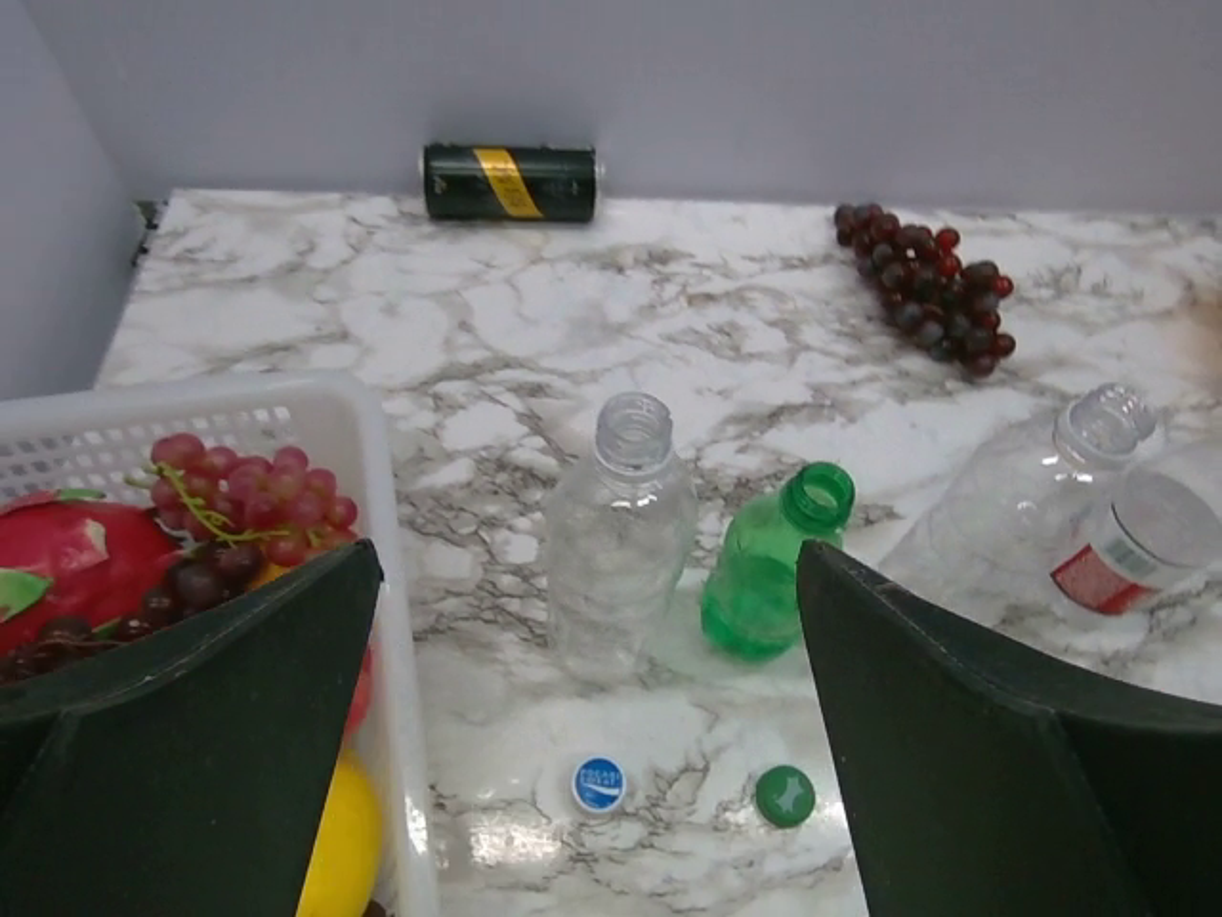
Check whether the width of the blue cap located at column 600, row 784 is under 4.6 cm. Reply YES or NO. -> YES.
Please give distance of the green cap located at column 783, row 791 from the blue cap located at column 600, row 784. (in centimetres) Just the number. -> 9.6
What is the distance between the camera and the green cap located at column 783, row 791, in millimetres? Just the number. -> 389
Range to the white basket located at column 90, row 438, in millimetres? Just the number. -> 382
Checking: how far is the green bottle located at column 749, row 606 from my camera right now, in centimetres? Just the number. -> 37.3
